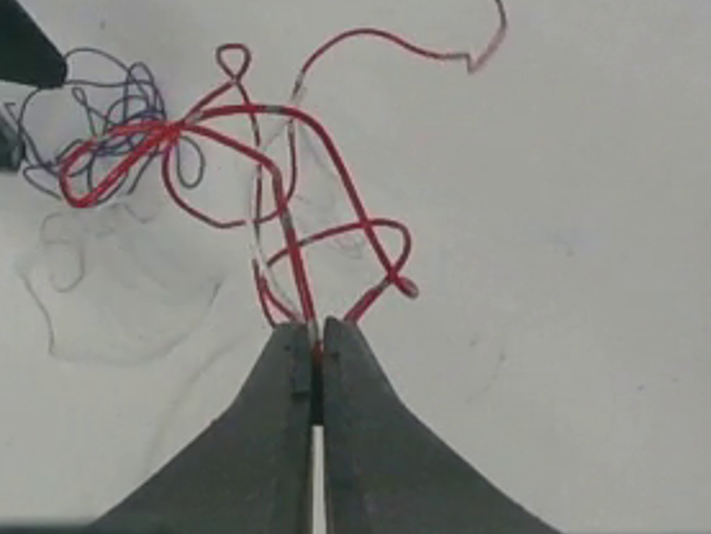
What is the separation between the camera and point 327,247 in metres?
0.55

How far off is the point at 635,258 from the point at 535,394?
0.291 ft

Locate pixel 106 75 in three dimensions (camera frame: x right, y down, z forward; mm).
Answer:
(-153, -118, 606)

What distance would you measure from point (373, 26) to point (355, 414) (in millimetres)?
508

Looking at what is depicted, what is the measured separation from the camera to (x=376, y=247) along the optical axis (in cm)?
55.0

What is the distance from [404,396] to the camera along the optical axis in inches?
20.70

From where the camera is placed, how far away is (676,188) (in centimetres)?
53.4

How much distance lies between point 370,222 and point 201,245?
97mm

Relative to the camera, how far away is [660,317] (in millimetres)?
516

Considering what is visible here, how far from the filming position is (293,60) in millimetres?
590

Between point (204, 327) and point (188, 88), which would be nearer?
point (204, 327)

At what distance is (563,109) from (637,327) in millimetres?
128

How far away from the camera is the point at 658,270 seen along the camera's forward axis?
0.52m

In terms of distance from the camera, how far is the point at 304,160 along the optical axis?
0.57 m

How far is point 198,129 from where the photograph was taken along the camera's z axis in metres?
0.59

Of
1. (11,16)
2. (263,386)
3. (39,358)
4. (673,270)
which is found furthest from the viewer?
(39,358)

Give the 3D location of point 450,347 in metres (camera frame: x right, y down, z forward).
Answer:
(0.049, 0.042, 0.529)

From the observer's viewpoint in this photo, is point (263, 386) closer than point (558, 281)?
Yes

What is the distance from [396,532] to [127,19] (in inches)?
23.13

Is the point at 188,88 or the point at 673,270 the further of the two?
the point at 188,88

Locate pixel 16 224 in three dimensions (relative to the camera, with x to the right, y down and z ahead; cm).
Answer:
(-20.1, -2.5, 58.8)

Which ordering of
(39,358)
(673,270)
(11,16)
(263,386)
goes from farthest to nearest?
(39,358), (673,270), (11,16), (263,386)

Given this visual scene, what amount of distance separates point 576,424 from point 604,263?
0.09 meters
